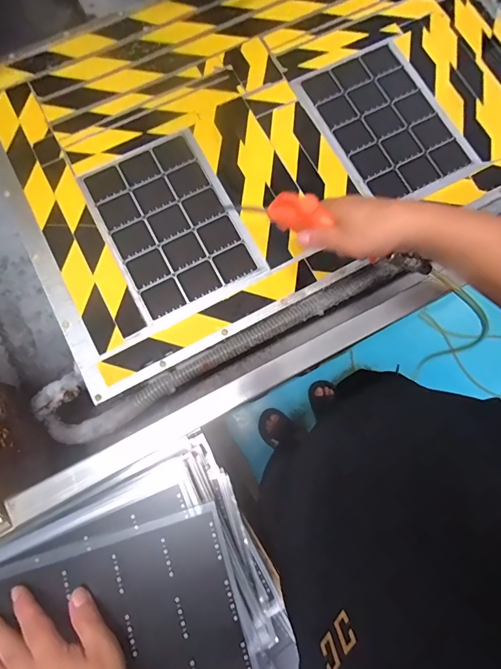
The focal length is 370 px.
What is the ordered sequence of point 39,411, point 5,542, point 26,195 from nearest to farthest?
point 5,542 → point 39,411 → point 26,195

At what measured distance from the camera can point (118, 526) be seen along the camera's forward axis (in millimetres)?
396

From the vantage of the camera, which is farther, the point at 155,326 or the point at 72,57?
the point at 72,57

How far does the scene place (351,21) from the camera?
659 millimetres

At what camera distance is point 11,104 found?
0.60 m

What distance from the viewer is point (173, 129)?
0.60 metres

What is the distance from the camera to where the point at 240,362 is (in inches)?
28.29

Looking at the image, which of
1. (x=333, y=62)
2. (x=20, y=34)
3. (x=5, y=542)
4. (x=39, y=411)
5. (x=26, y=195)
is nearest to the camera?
(x=5, y=542)

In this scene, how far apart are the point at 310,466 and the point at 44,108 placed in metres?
0.68

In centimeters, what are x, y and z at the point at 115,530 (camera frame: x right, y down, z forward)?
(-14.4, 20.8, 39.6)

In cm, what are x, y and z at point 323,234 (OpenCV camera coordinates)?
(8.0, -11.1, 41.2)

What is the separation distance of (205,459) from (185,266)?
27.6 centimetres

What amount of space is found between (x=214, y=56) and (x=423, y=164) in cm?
39.0

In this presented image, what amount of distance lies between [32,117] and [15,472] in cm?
54.2

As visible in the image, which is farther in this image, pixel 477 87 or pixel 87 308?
pixel 477 87

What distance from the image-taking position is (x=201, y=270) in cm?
55.5

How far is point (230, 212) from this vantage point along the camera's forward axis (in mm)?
571

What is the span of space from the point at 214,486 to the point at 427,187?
0.54 meters

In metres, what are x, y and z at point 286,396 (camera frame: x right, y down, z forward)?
(0.127, 0.216, 1.308)

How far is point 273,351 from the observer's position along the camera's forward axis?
0.73 meters

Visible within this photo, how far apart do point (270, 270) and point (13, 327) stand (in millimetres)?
527

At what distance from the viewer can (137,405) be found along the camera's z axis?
1.754 feet

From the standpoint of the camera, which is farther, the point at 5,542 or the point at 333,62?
the point at 333,62
